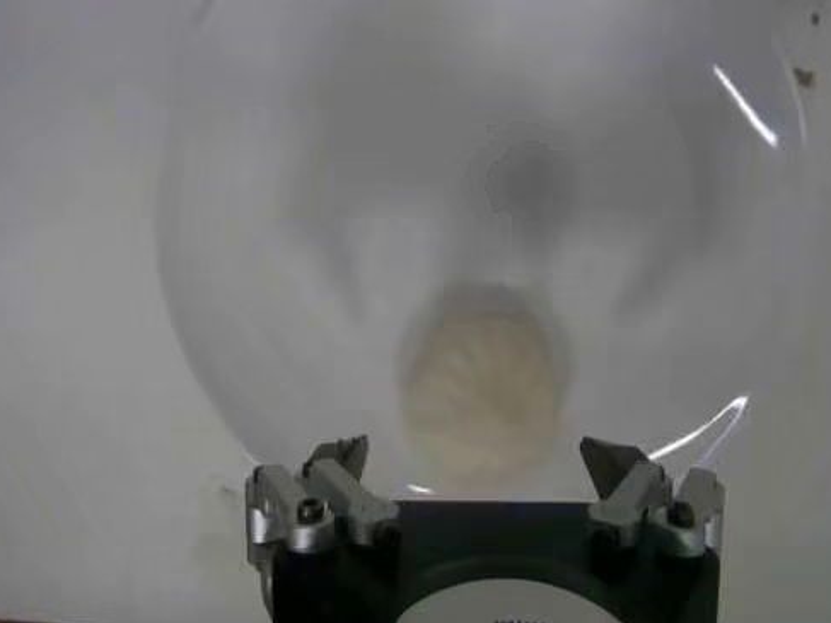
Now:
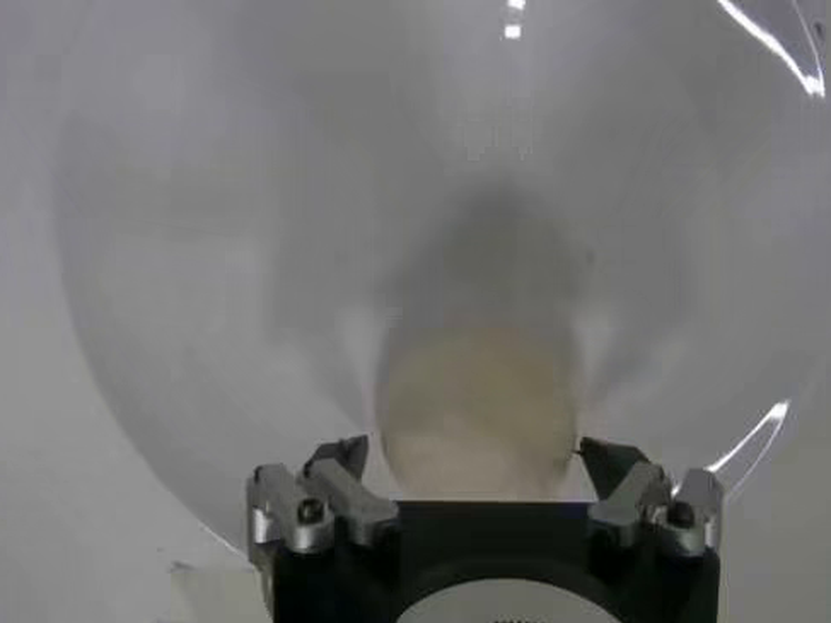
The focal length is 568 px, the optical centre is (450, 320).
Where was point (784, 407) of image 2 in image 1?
[744, 399]
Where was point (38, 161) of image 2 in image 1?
[127, 145]
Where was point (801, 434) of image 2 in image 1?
[757, 428]
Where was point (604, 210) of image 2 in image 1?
[603, 222]
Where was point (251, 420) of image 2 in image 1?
[289, 376]
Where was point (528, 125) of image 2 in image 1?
[543, 143]
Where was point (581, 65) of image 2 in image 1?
[593, 94]
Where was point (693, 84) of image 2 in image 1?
[691, 117]
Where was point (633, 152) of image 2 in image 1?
[633, 173]
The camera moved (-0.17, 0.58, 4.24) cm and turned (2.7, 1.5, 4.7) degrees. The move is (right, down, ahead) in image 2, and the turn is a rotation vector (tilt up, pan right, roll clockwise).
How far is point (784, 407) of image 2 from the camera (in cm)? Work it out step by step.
Same point in image 1: (744, 399)
Lens distortion: small
With the camera's turn undone = (744, 399) rotated by (-2.7, -1.5, -4.7) degrees = (734, 402)
Disparity in x = 734 - 784 = -50 px
Pixels from centre = 734 - 450 = 284 px
Depth = (focal length · move right - pixels from centre · move ahead) / disparity = (568 · (-0.17) - 284 · 4.24) / (-50) = (-96.56 - 1204.16) / (-50) = -1300.72 / (-50) = 26.0 cm
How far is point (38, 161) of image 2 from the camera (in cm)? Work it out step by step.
Same point in image 1: (127, 145)
Lens distortion: small
With the camera's turn undone = (127, 145) rotated by (-2.7, -1.5, -4.7) degrees = (99, 199)
Disparity in x = 99 - 38 = 61 px
Pixels from centre = 99 - 450 = -351 px
Depth = (focal length · move right - pixels from centre · move ahead) / disparity = (568 · (-0.17) - (-351) · 4.24) / 61 = (-96.56 - (-1488.24)) / 61 = 1391.68 / 61 = 22.8 cm
